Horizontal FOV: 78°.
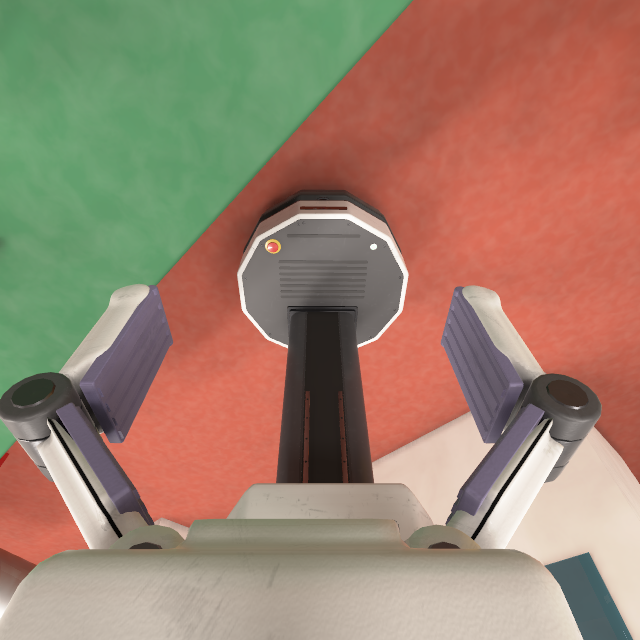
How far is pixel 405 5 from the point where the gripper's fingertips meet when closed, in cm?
42.9

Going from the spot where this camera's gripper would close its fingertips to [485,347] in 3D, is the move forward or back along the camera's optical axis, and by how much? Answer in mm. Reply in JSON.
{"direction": "back", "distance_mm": 29}

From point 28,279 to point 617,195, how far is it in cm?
170.2

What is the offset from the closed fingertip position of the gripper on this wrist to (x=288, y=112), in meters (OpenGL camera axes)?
(-0.033, 0.241, -0.326)

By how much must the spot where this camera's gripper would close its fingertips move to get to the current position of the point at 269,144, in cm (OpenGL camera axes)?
(-5.8, 21.3, -34.8)

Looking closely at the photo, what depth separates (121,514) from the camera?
0.244ft

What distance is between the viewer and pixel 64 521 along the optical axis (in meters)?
2.778

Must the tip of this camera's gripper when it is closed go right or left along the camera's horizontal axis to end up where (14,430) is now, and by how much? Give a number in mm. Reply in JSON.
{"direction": "left", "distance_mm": 63}

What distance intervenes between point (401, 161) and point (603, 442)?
5.936 ft

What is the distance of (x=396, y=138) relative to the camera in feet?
4.089

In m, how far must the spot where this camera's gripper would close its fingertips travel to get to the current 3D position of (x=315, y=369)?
0.980

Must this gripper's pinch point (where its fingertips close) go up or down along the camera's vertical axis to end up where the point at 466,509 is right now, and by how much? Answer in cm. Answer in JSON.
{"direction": "down", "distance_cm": 3.9}

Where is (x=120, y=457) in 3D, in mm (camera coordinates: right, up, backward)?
(-1167, -804, -2305)

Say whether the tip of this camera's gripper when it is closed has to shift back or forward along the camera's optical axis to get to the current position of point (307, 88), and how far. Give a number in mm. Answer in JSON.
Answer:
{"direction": "forward", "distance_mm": 311}

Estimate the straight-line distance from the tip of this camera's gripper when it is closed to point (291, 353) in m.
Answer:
1.040

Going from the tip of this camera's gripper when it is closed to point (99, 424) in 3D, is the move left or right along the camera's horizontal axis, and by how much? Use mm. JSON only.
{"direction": "left", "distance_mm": 56}

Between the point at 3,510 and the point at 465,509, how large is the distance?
3618 mm

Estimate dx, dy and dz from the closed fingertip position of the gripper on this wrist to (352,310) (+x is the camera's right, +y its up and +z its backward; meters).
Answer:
(0.114, 0.030, -1.189)

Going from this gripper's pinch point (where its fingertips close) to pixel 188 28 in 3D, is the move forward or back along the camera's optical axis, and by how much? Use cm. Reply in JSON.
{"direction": "forward", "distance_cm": 27.7}

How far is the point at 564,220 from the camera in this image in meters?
1.420
